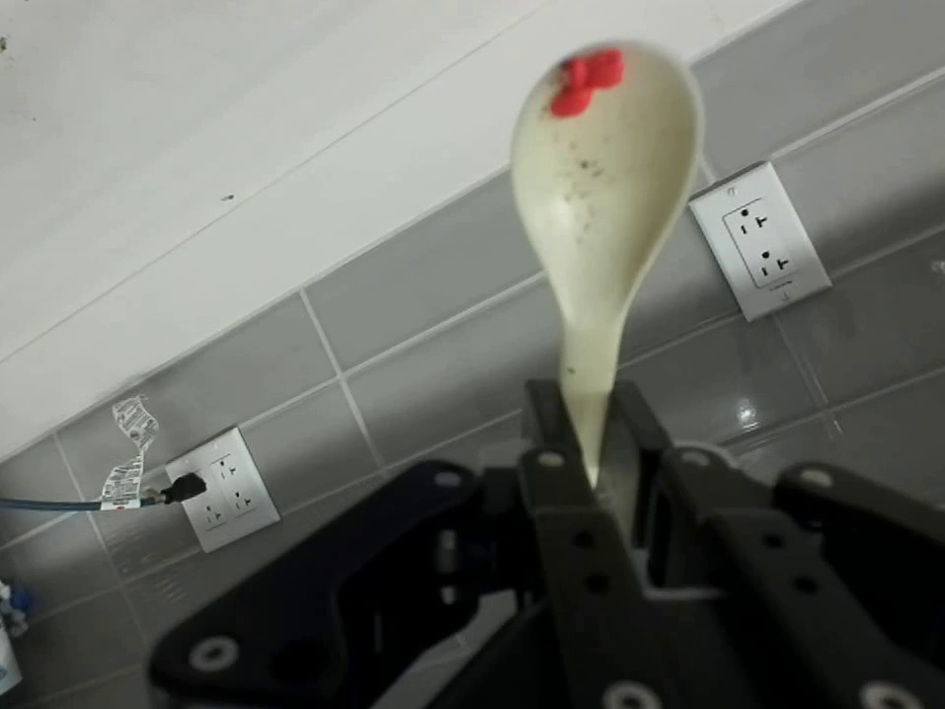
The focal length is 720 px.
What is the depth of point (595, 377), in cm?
15.7
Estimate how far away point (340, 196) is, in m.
0.71
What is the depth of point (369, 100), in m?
0.64
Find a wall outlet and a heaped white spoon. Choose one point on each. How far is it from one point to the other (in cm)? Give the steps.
Wall outlet: at (742, 208), depth ≈ 58.4 cm
Heaped white spoon: at (605, 159), depth ≈ 14.2 cm
Difference across the image ≈ 22.2 cm
Depth difference = 58.4 − 14.2 = 44.2 cm
Straight-line distance = √(difference across the image² + depth difference²) = √(22.2² + 44.2²) = 49.5 cm
